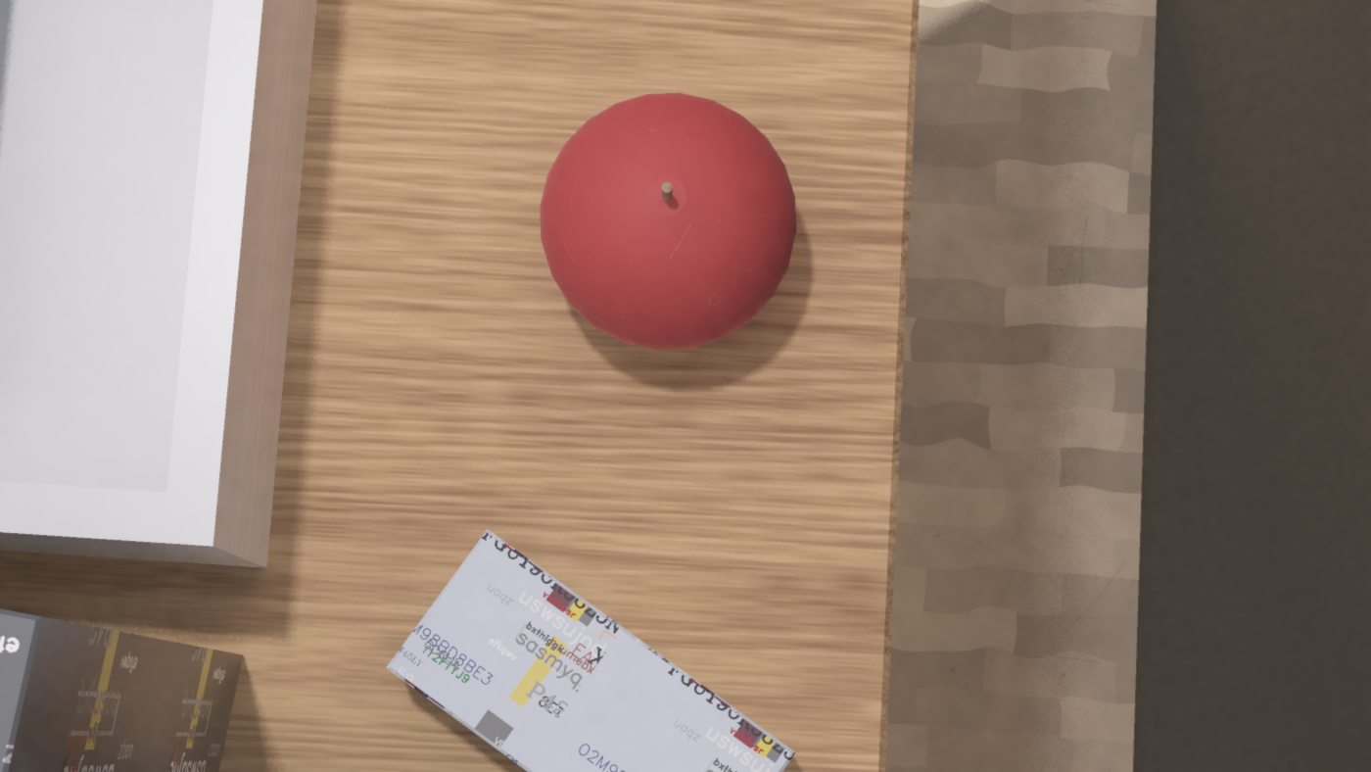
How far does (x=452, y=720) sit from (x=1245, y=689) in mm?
637

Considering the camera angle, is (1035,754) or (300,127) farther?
(1035,754)

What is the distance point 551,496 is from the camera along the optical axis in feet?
2.173

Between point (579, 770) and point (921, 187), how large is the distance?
959 mm

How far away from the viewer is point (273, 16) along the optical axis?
2.030 feet

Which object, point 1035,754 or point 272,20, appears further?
point 1035,754

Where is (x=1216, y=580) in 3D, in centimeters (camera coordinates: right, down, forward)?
(26.6, 9.7, 128.0)

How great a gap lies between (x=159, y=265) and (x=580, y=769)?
174 millimetres

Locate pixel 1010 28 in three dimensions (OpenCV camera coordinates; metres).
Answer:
(0.198, -0.217, 1.553)

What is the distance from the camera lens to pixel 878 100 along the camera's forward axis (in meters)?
0.677

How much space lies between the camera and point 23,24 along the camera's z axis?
0.677 m

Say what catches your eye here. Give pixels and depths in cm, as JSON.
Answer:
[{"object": "box", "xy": [567, 680], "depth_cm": 62.4}]

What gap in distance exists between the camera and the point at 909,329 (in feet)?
5.014

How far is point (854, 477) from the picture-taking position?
66.3cm

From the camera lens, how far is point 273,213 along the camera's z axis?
2.087 feet

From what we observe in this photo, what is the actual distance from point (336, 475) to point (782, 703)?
13.0 centimetres

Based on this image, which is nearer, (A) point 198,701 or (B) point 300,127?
(A) point 198,701

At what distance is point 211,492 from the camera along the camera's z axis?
23.12 inches
